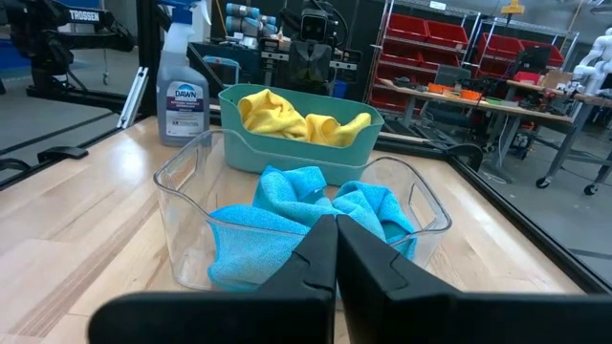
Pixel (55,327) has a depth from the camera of 8.9 inches.
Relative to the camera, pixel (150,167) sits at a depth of 19.0 inches.
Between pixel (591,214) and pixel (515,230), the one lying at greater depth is pixel (591,214).
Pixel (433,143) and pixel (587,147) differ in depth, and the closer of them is pixel (433,143).
